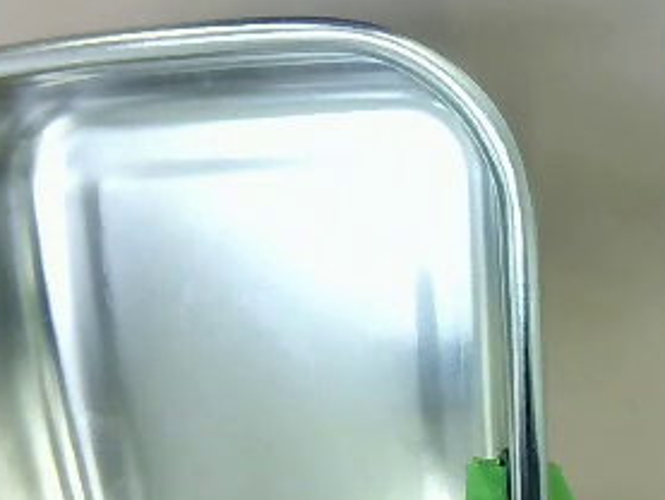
If I drew a straight line from the container at x=181, y=371 to pixel x=387, y=318, how long would it be? Answer: 3.1 inches.
how far is it pixel x=217, y=371 to pixel x=399, y=135 Answer: 4.2 inches.
Find the distance between the container at x=181, y=371 and the camera. Answer: 12.4 inches.
Compute the norm of the vector from pixel x=586, y=493 to pixel x=440, y=417. Answer: 2.8 inches.
How far is pixel x=224, y=313 from me, looking through this camera? Answer: 12.0 inches.
Based on this photo, what's the distance between pixel x=390, y=356 and pixel x=224, y=313? Answer: 2.4 inches.
Looking at this photo, what's the depth of pixel x=387, y=318? Answer: 11.9 inches.
Report the depth value at pixel x=586, y=493. Answer: 12.7 inches.
